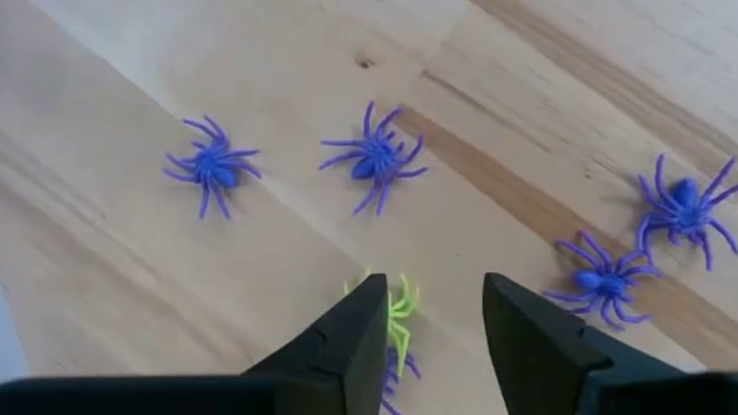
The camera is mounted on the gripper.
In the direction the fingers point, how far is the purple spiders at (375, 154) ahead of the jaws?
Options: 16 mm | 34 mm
34 mm
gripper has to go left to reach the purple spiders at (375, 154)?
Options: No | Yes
Yes
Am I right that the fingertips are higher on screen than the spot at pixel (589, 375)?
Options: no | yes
yes
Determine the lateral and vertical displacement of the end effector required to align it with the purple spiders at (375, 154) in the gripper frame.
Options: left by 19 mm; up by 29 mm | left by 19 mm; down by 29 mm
left by 19 mm; up by 29 mm
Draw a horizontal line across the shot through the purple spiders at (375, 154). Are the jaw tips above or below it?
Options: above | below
below
